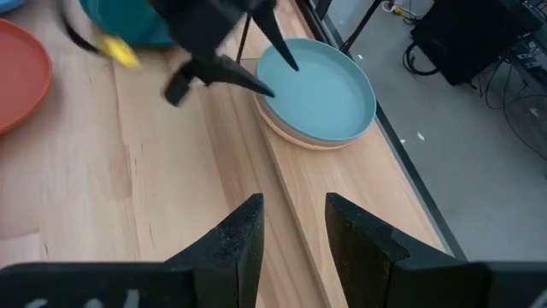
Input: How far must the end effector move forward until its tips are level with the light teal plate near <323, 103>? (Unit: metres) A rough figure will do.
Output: ~0.34 metres
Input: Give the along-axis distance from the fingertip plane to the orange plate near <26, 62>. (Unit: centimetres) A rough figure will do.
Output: ~29 centimetres
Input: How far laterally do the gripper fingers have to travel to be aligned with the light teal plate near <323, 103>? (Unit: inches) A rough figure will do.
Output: 3 inches to the right
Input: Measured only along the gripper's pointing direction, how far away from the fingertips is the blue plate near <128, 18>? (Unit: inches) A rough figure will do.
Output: ~14 inches
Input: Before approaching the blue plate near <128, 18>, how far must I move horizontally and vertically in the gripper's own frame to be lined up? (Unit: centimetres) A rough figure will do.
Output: 23 centimetres to the left / 11 centimetres up
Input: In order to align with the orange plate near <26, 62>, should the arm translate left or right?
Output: left
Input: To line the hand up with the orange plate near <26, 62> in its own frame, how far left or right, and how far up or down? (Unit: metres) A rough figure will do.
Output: 0.34 metres to the left / 0.04 metres up
